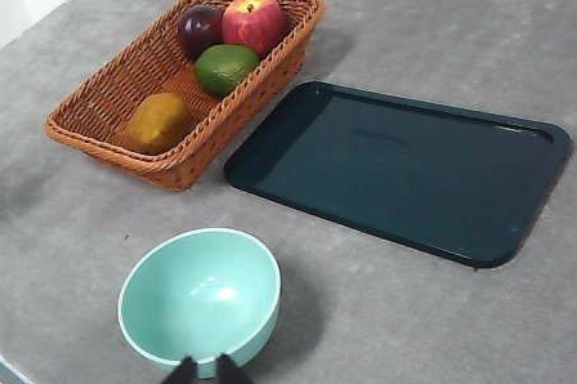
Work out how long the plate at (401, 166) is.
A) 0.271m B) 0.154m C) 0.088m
A
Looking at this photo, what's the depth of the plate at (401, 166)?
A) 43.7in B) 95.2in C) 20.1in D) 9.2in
C
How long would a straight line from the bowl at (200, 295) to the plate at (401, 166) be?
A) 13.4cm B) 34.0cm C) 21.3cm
C
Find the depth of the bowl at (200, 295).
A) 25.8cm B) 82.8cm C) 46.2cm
C
